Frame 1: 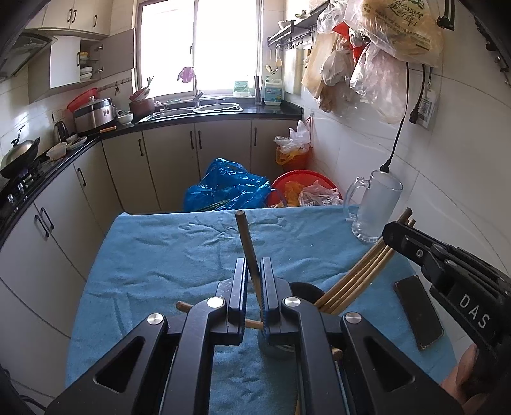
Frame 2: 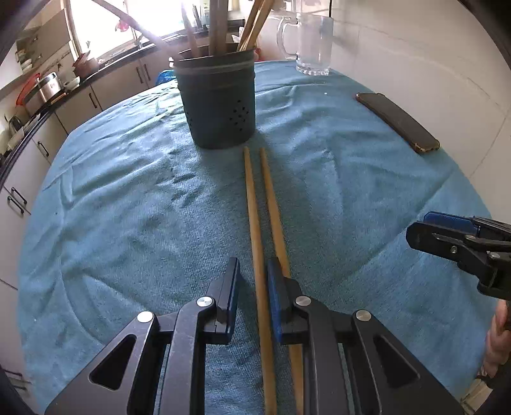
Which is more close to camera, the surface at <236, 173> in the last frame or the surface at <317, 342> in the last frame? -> the surface at <317, 342> in the last frame
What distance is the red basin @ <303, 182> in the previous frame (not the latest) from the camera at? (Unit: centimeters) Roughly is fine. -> 87 centimetres
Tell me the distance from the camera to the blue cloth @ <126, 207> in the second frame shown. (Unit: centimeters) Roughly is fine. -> 16 centimetres
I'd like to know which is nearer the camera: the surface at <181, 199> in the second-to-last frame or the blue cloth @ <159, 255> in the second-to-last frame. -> the blue cloth @ <159, 255> in the second-to-last frame
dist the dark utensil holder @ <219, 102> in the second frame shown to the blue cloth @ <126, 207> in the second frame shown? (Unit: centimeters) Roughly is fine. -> 13 centimetres
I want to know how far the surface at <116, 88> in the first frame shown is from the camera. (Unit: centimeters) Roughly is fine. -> 118 centimetres
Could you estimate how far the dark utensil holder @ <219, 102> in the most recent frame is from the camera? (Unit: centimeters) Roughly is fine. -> 15 centimetres
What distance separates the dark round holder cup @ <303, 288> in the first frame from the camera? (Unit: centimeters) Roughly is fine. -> 21 centimetres
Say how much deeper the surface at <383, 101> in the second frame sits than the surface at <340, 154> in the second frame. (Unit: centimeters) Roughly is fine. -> 7 centimetres
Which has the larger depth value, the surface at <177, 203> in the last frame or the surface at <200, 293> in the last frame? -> the surface at <177, 203> in the last frame
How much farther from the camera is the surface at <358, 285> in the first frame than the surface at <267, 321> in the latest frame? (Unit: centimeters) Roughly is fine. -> 5 centimetres
